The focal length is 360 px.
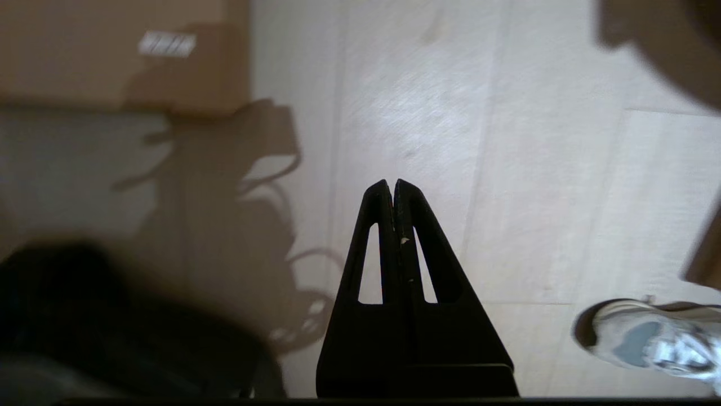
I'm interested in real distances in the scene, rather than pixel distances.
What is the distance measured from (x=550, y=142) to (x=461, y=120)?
5.03 inches

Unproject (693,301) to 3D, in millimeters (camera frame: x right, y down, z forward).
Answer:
(521, 153, 566)

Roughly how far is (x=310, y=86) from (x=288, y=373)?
0.438 m

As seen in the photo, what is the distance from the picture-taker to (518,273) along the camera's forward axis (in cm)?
54.1

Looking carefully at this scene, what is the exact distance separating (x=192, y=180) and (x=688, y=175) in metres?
0.684

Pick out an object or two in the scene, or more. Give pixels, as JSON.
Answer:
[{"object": "box", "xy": [84, 50]}]

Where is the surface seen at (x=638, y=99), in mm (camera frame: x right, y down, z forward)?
(364, -138, 473)

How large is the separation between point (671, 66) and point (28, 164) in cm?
83.3

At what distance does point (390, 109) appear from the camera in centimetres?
46.1

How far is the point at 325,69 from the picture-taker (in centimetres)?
44.4

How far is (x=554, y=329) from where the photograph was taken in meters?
0.574

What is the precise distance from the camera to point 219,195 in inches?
18.98

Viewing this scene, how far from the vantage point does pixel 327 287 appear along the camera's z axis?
0.533 meters

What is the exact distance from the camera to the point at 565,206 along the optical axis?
1.682 feet

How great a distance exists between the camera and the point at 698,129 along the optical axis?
487mm
